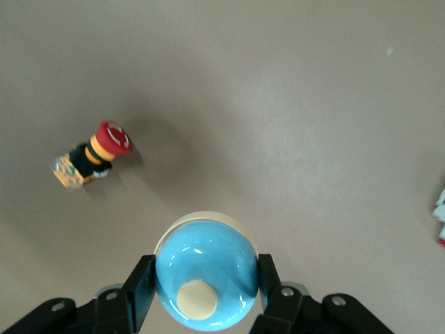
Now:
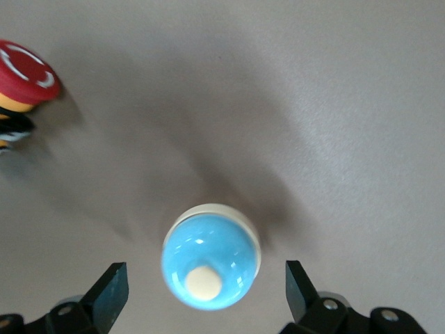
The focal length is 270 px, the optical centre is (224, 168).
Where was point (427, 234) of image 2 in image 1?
[344, 226]
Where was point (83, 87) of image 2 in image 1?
[145, 143]
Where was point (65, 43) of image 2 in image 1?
[135, 118]
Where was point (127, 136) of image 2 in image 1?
[170, 172]
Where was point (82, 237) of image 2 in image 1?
[138, 234]
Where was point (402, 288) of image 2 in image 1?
[332, 258]
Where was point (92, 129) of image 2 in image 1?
[149, 168]
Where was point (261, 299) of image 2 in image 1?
hidden
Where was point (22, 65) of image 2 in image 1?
[116, 135]
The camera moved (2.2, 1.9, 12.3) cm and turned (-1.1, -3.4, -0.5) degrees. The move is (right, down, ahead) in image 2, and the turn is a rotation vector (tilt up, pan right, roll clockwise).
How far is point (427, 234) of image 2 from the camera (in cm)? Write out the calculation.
Same point in image 1: (344, 226)
Lens distortion: small
Without the rotation = (344, 226) rotated by (1.1, 3.4, 0.5) degrees = (363, 223)
Shift in x = 363 - 427 = -64 px
Pixels from centre = 363 - 224 = 139 px
Depth = (focal length × move right - pixels from centre × move ahead) / shift = (270 × 2.2 - 139 × 12.3) / (-64) = (594 - 1709.7) / (-64) = -1115.7 / (-64) = 17.4 cm
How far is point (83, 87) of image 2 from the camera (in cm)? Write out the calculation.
Same point in image 1: (145, 143)
Lens distortion: small
Without the rotation = (145, 143) rotated by (1.1, 3.4, 0.5) degrees = (162, 138)
Shift in x = 162 - 83 = 79 px
Pixels from centre = 162 - 224 = -62 px
Depth = (focal length × move right - pixels from centre × move ahead) / shift = (270 × 2.2 - (-62) × 12.3) / 79 = (594 - (-762.6)) / 79 = 1356.6 / 79 = 17.2 cm
